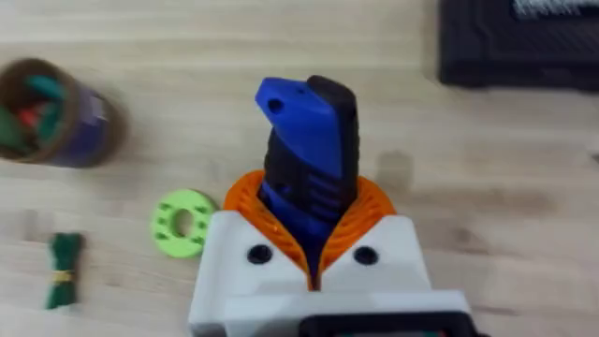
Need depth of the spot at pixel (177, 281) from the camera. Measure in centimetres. It's 45.5cm away.
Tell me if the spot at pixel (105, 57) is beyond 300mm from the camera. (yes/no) Yes.
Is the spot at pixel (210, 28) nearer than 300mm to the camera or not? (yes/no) No.
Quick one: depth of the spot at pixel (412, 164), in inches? The spot at pixel (412, 164) sits about 17.3in away.
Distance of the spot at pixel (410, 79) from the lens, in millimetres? About 466mm from the camera.
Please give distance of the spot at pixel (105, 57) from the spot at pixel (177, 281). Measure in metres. My estimate is 0.377m.
